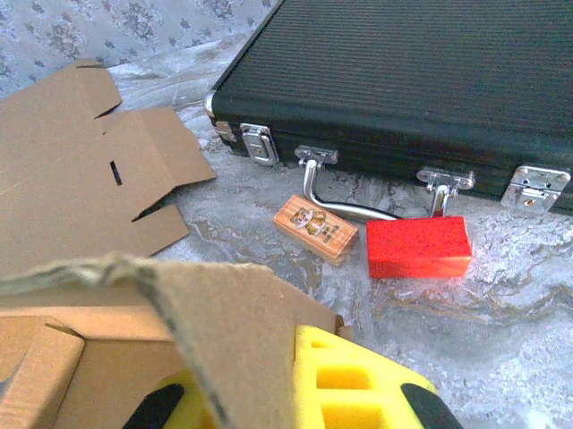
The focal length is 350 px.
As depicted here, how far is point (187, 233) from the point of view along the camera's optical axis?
29.3 centimetres

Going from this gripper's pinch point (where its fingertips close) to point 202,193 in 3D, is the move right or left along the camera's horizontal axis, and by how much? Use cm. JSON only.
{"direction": "left", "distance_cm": 7.8}

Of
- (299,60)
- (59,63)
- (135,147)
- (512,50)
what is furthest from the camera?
(59,63)

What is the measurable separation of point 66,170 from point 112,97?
0.125 metres

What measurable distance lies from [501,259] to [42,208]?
0.397 meters

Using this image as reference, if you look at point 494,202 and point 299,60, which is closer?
point 494,202

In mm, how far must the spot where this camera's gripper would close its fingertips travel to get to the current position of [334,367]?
24

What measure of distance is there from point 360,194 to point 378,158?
1.48 inches

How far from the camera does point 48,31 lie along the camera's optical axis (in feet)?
1.560

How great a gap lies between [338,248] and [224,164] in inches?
5.90

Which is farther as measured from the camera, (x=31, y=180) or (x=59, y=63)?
(x=59, y=63)

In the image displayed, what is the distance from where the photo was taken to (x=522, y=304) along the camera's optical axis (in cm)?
20.9

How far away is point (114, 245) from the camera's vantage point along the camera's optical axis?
294 millimetres

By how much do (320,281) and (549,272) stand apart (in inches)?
5.66

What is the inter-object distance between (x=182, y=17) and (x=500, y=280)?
19.05 inches

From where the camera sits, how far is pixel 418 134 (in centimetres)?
22.2

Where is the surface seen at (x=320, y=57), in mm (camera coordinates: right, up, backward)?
(26, 126, -278)

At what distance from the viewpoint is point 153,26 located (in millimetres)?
476

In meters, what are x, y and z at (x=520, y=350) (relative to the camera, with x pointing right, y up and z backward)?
(0.132, -0.077, -0.196)

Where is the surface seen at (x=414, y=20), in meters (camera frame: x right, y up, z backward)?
(0.101, 0.157, -0.278)

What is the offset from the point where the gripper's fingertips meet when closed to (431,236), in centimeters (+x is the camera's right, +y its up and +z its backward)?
(8.7, 2.2, -12.0)

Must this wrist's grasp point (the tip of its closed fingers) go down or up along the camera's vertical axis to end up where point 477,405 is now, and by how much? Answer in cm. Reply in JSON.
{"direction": "down", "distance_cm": 6.8}

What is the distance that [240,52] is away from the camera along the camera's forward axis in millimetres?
305

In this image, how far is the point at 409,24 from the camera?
276 millimetres

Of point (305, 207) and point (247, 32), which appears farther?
point (247, 32)

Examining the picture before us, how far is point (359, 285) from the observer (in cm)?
23.8

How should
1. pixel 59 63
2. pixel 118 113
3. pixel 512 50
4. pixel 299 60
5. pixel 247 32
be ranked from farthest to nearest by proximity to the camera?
1. pixel 59 63
2. pixel 247 32
3. pixel 118 113
4. pixel 299 60
5. pixel 512 50
